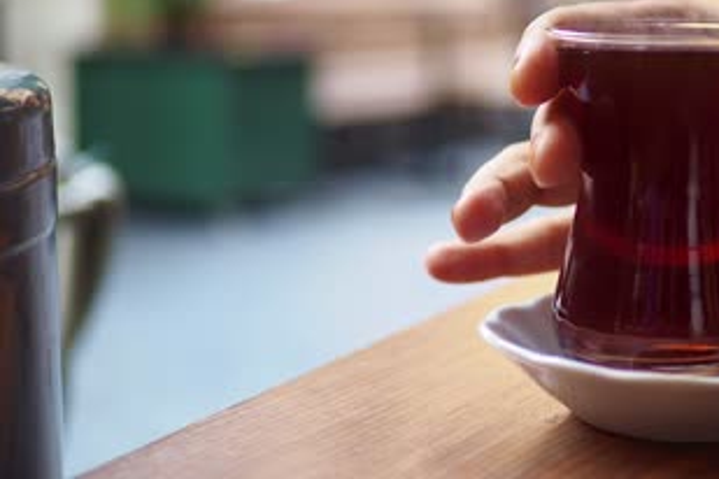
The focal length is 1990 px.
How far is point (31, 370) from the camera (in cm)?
48.2
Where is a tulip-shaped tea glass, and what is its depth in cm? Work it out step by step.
Position in the image: (671, 196)
Edges: (671, 24), (671, 368)
Size in the image = 368 - 24 = 344 px
Actual size ≈ 9.1 cm
Depth = focal length * actual size / size in the image = 1990 * 9.1 / 344 = 52.6 cm
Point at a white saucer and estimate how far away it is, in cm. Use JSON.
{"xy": [689, 391], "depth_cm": 49.7}
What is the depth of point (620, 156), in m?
0.536
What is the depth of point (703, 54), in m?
0.521
